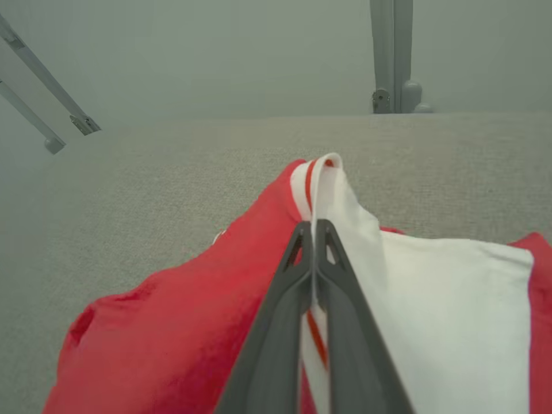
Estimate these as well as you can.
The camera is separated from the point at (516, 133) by 23.1 cm.
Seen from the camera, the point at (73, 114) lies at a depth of 100.5 cm.
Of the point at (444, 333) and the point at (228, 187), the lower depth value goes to the point at (444, 333).
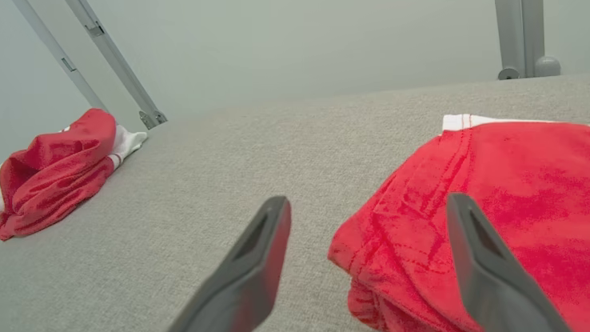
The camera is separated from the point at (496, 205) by 17.0 cm.
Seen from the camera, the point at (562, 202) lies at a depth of 16.1 cm.
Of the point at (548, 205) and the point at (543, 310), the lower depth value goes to the point at (543, 310).
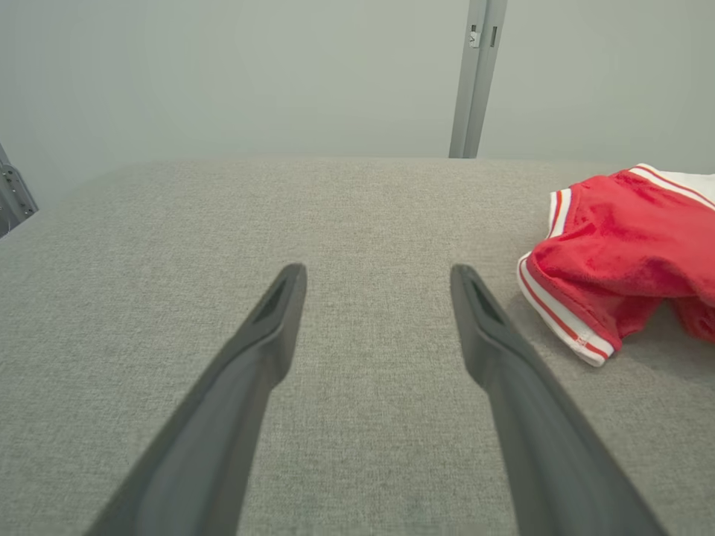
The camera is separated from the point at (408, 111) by 73.5 cm.
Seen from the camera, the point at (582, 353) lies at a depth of 20.6 cm.
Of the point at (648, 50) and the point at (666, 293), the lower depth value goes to the point at (666, 293).
